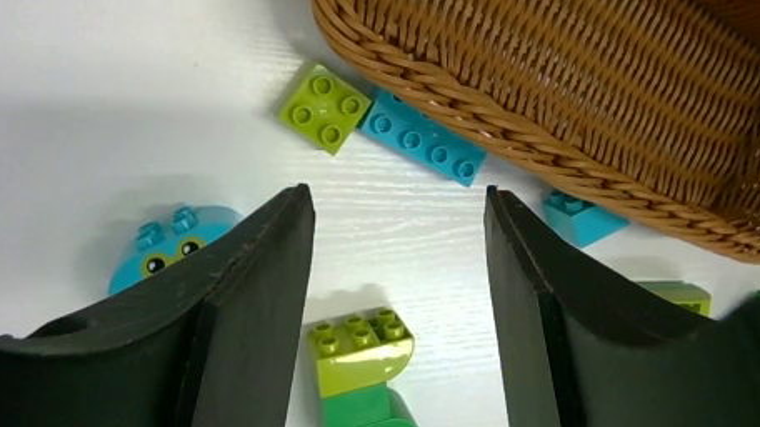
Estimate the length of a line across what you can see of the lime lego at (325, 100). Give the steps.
True size ≈ 3.2 cm
Endpoints: (302, 136), (341, 78)
Size in the image = sqrt((341 - 302)^2 + (136 - 78)^2) = 70 px
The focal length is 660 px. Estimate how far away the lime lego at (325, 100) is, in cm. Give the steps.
Distance from the camera = focal length * true size / size in the image = 660 * 3.2 / 70 = 30.2 cm
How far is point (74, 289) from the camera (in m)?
0.289
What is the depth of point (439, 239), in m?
0.342
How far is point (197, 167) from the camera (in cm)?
30.0
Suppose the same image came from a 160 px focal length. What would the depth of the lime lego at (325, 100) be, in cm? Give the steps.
Distance from the camera = focal length * true size / size in the image = 160 * 3.2 / 70 = 7.3 cm
